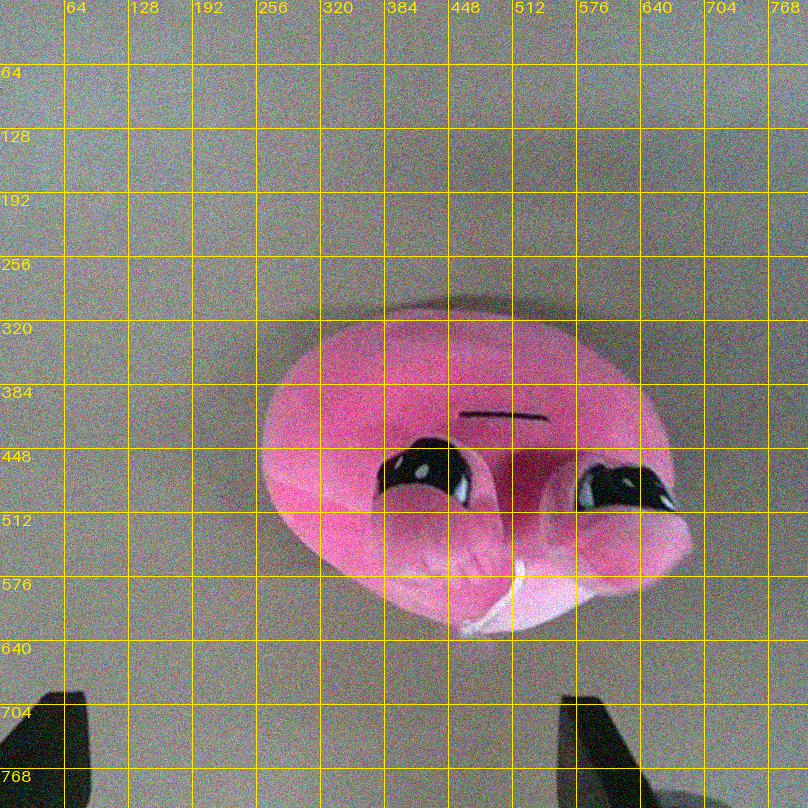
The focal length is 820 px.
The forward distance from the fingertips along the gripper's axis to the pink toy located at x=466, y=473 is 12.3 centimeters.
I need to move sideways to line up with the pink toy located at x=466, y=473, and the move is 4.2 centimeters to the right.
